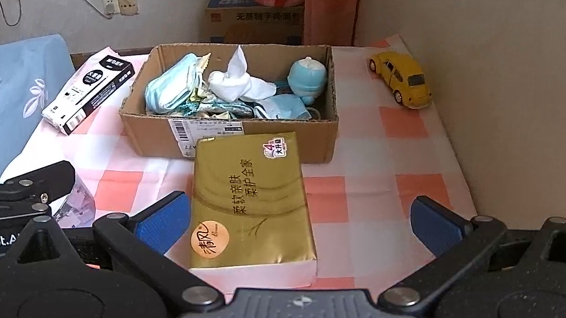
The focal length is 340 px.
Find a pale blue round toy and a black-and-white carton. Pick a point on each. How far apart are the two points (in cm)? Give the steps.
Pale blue round toy: pixel (309, 75), depth ≈ 39.1 cm
Black-and-white carton: pixel (91, 89), depth ≈ 43.0 cm
Gap in the image plane ≈ 31.5 cm
Depth gap = 43.0 - 39.1 = 3.9 cm
Total distance = √(gap in the image plane² + depth gap²) = √(31.5² + 3.9²) = 31.7 cm
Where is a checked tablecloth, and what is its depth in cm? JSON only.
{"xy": [405, 165], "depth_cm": 36.7}
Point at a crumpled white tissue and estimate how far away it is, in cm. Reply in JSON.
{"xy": [238, 80], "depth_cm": 35.3}
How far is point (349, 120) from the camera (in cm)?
41.9
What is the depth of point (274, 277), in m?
0.23
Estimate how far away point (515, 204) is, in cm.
26.0
